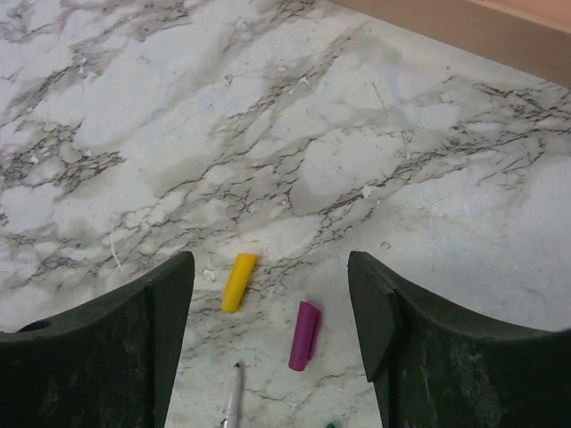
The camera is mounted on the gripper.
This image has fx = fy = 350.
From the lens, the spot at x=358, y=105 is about 23.6 centimetres away.
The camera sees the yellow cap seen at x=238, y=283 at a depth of 23.1 centimetres.
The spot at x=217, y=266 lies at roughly 24.6 centimetres from the camera.
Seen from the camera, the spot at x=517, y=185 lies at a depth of 20.7 centimetres.
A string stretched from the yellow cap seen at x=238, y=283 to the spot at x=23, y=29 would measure 31.4 centimetres.
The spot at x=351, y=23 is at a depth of 24.4 centimetres.
